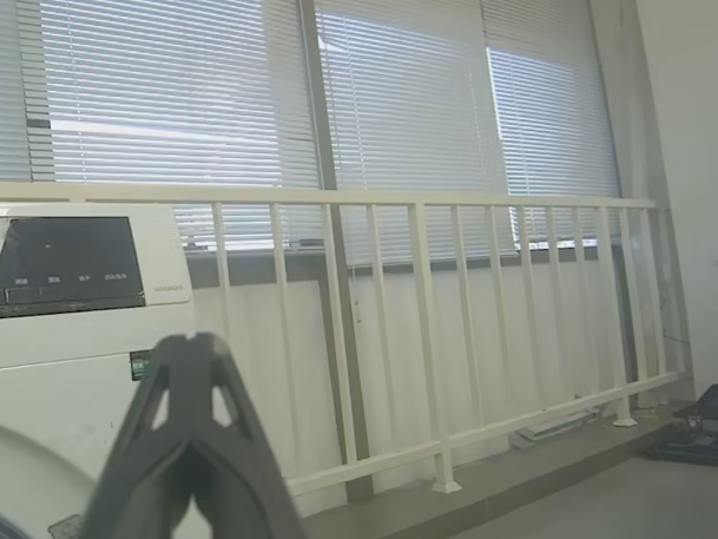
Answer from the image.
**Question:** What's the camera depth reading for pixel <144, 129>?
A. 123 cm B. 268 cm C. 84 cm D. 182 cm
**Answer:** A. 123 cm

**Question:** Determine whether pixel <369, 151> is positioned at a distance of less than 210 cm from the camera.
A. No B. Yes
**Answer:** B. Yes

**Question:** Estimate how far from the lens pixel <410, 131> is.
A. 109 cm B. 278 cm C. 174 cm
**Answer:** C. 174 cm

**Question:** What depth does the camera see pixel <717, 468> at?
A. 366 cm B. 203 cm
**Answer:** B. 203 cm

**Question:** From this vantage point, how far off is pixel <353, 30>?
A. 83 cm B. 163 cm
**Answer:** B. 163 cm

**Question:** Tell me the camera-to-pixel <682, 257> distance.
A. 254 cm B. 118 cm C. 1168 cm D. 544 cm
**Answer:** A. 254 cm

